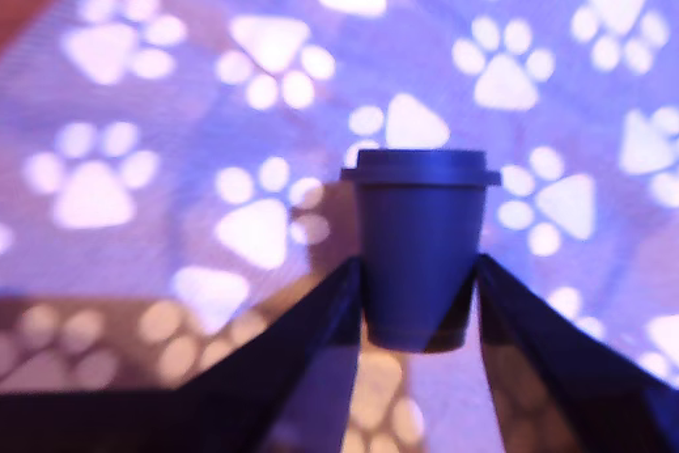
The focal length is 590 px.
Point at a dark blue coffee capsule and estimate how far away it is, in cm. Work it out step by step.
Pixel: (417, 244)
Edges: (421, 149), (421, 351)
Size in the image = 351 - 149 = 202 px
Physical size ≈ 4.1 cm
Depth = focal length × physical size / size in the image = 590 × 4.1 / 202 = 12.0 cm
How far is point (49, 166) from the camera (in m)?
0.166
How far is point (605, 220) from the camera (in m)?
0.179
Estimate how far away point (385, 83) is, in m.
0.180
